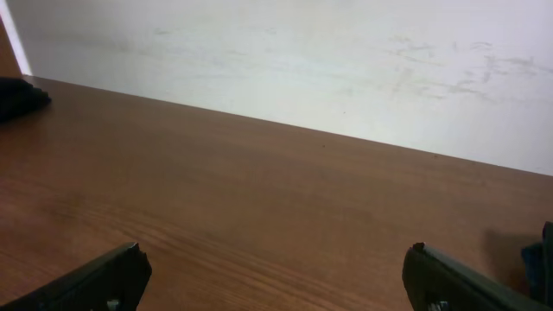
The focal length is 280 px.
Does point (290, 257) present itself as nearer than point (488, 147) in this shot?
Yes

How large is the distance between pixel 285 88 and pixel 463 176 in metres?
0.382

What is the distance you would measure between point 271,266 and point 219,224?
90mm

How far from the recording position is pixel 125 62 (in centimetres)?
73.4

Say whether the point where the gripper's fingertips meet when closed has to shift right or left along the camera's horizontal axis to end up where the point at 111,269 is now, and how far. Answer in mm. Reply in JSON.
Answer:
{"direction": "left", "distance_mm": 45}

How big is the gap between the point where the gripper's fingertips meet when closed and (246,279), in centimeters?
21.3

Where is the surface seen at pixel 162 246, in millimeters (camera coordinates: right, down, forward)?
(-126, 104, 317)

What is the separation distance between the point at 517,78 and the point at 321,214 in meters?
0.417

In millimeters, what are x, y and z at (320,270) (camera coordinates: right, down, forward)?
(50, 124, 300)

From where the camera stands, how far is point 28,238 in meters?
0.313

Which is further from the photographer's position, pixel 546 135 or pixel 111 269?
pixel 546 135

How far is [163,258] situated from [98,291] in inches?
9.95

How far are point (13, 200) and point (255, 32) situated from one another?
0.492 metres

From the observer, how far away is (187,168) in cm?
46.2

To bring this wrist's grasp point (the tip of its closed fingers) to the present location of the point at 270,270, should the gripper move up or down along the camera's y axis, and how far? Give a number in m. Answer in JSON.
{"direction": "down", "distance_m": 0.088}

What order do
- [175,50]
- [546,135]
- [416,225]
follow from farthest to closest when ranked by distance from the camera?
1. [175,50]
2. [546,135]
3. [416,225]

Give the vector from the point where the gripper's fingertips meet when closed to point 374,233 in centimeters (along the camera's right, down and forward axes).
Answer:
(12.7, 6.5, 25.9)

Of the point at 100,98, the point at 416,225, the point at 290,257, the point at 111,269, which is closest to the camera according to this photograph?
the point at 111,269

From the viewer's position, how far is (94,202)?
375mm

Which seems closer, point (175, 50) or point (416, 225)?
point (416, 225)

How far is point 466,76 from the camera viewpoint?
494mm

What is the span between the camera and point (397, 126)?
0.573 m

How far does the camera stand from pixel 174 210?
371mm

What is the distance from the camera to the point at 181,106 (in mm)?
711

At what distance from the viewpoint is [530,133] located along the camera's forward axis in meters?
0.500

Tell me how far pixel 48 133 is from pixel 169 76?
28.8cm

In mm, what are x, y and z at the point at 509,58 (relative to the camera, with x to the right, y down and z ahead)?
(393, -161, 463)
